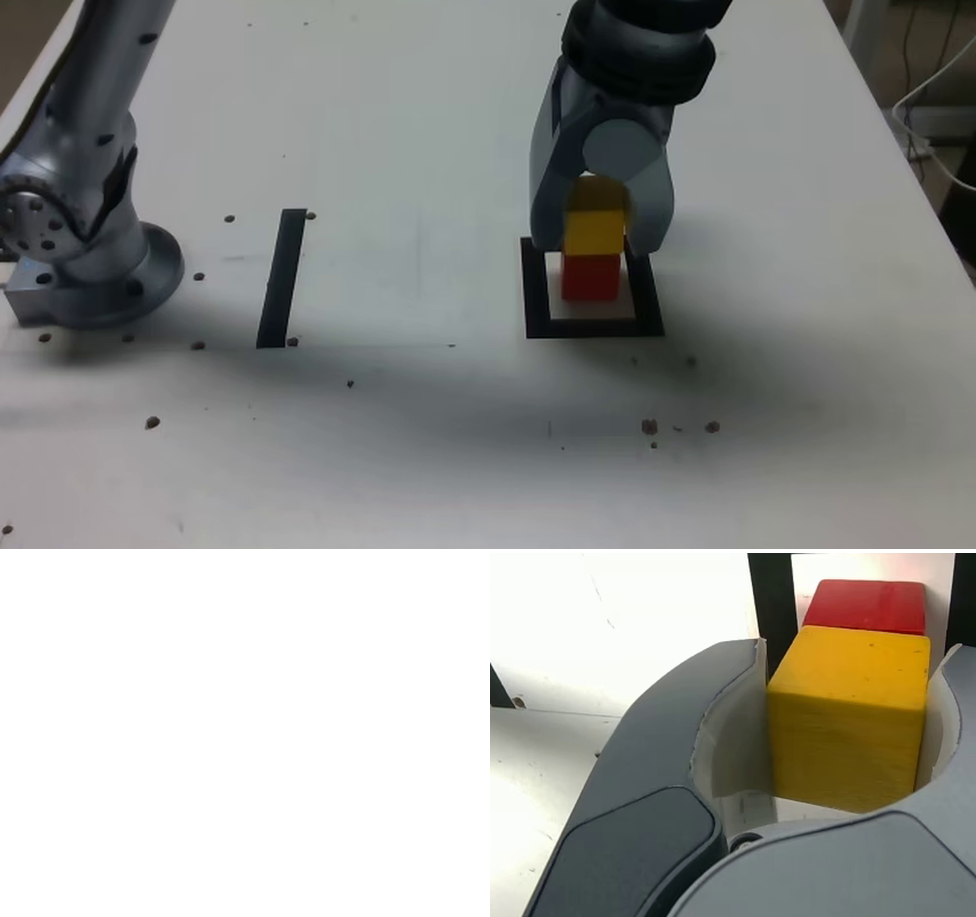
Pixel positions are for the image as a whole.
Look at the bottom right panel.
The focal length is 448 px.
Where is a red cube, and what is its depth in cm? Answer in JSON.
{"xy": [867, 605], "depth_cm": 15.3}
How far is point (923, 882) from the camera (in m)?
0.053
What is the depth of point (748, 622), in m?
0.201
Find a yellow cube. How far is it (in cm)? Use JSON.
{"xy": [848, 717], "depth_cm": 10.5}
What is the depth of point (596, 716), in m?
0.265
